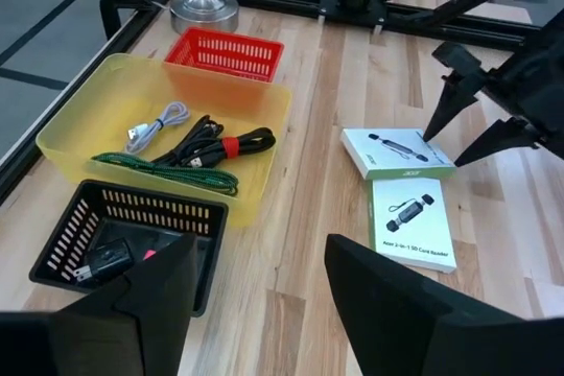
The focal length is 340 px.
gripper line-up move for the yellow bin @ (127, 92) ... Left by 16.4 centimetres, up by 2.3 centimetres.
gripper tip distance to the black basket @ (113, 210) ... 29.0 centimetres.
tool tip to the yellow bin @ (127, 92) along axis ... 41.1 centimetres.
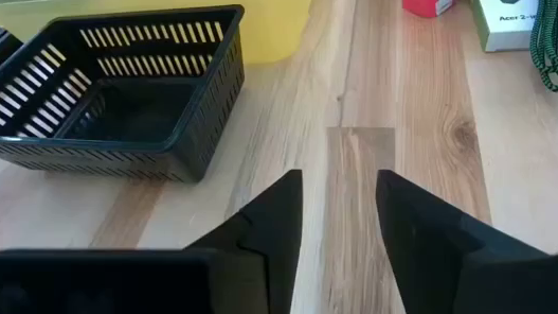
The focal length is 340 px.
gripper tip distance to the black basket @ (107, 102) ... 22.3 centimetres.
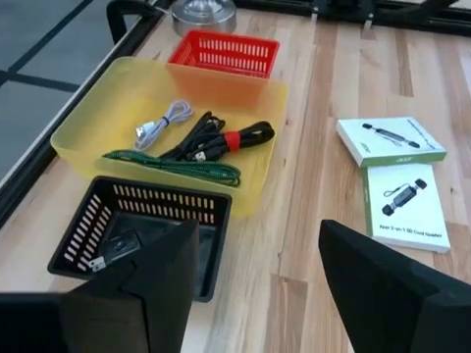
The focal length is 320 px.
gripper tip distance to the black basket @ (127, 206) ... 29.0 centimetres.
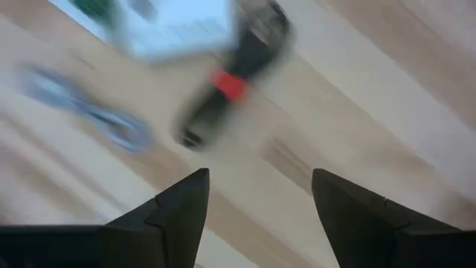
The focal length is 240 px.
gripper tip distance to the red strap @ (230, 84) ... 9.9 centimetres.
